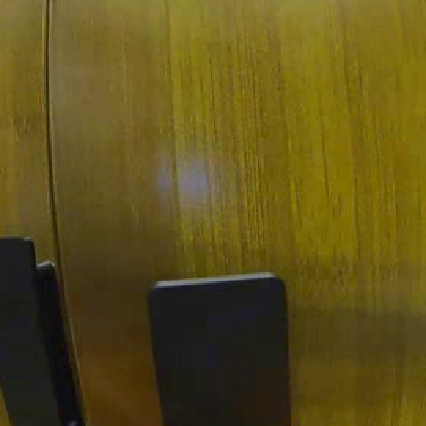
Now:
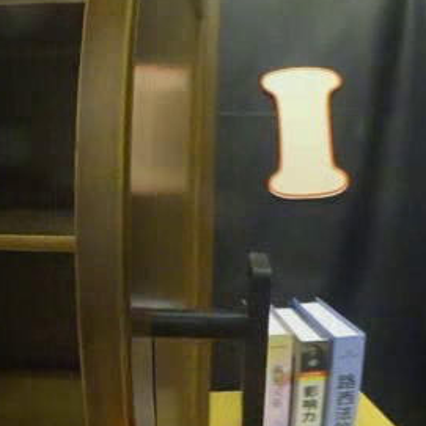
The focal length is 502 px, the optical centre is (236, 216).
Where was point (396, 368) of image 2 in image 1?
out of view
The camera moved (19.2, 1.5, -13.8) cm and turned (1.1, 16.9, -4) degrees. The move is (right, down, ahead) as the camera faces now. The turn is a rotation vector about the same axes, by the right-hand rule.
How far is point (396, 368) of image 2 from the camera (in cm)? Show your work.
Match in image 1: out of view, so can't triangulate
Depth ≈ 96.9 cm
